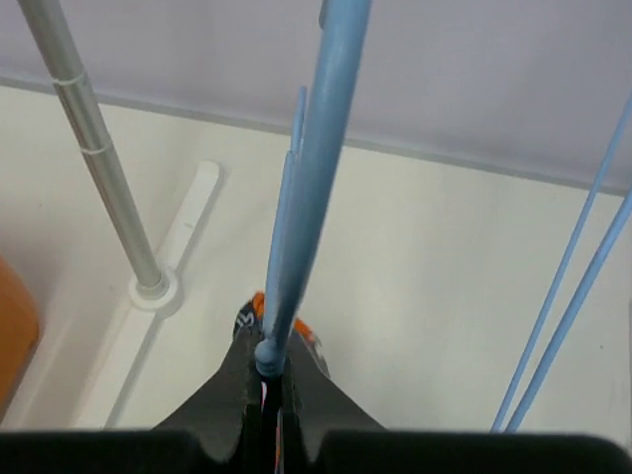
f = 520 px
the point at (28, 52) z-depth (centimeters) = 72.3
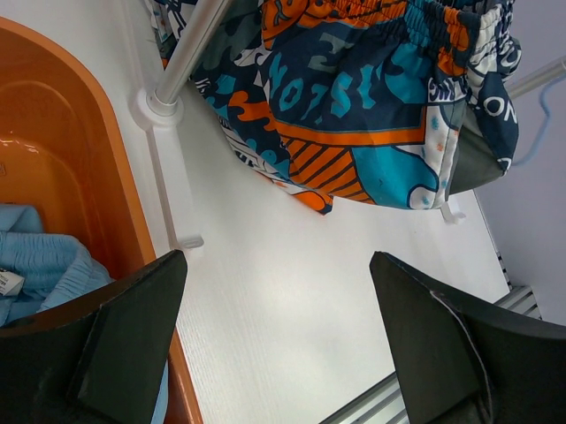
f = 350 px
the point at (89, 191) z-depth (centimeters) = 32.7
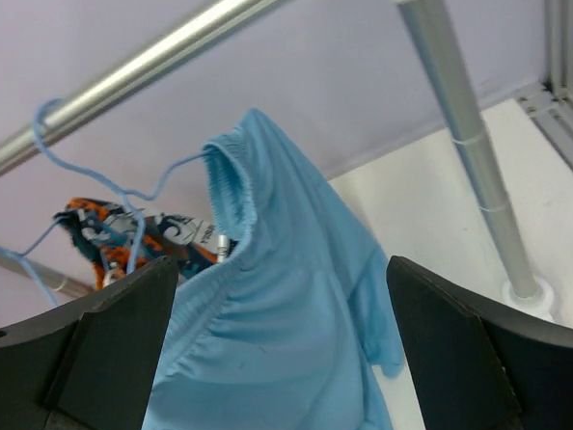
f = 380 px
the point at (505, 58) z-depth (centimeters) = 61.1
